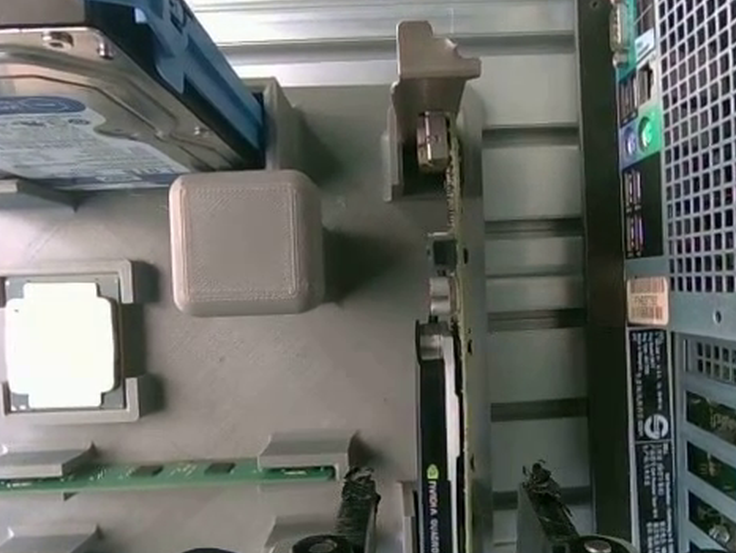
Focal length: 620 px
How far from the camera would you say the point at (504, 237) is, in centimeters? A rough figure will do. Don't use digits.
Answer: Twenty-seven centimetres
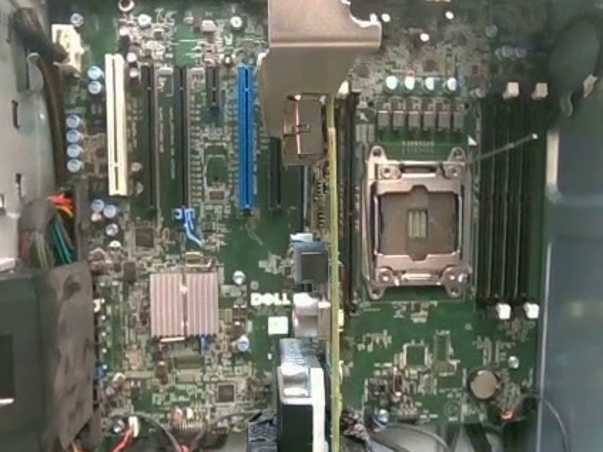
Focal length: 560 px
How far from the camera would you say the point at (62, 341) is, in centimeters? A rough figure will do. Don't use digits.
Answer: Twenty-eight centimetres
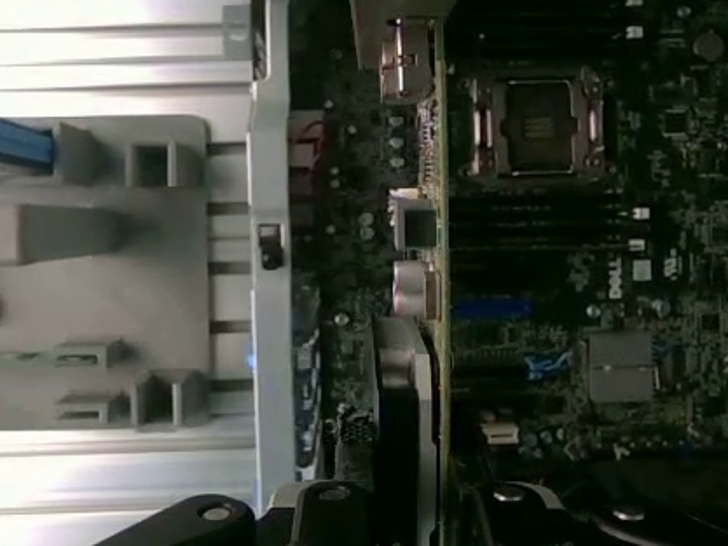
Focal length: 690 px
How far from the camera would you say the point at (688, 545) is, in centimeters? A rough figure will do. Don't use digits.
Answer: Nine centimetres
